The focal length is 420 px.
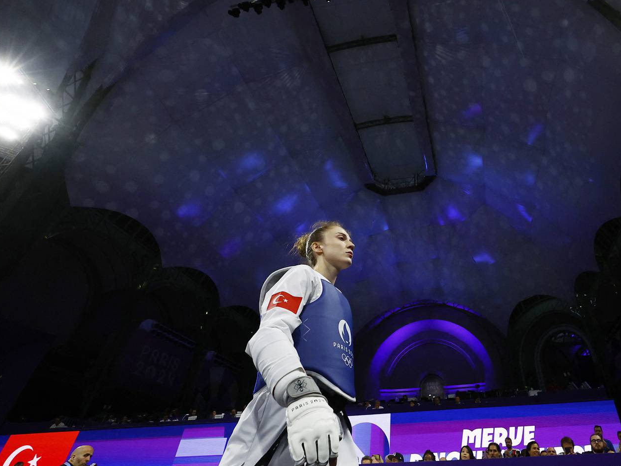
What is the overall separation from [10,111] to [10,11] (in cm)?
266

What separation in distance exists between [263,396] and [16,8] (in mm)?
12768

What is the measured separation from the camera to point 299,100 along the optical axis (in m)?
14.1

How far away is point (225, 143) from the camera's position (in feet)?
47.6

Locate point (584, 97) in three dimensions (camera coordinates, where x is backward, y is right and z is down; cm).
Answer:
(-1021, 736, -362)

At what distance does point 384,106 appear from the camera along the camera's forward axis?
46.9ft

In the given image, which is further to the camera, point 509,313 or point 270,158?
point 509,313

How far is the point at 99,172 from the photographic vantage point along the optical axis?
14.1 metres

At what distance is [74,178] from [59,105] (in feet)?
8.49

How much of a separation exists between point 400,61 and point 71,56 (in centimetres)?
903

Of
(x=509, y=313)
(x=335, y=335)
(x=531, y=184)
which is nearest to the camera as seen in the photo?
(x=335, y=335)

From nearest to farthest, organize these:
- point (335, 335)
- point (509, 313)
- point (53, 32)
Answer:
1. point (335, 335)
2. point (53, 32)
3. point (509, 313)

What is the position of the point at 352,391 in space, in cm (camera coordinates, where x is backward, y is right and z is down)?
(-152, 16, 58)

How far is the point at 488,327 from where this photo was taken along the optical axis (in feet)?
61.4

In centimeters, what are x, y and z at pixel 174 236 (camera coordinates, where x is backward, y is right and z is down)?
(-1639, -484, 15)

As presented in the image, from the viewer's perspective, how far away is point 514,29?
10.5m

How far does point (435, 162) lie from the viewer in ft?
52.3

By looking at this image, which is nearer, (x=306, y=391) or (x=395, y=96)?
(x=306, y=391)

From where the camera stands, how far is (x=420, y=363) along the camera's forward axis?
1935cm

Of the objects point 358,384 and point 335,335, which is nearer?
point 335,335

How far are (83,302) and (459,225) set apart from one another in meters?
15.5

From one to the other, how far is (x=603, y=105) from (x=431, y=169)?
6.86m

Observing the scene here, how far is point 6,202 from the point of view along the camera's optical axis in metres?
11.5
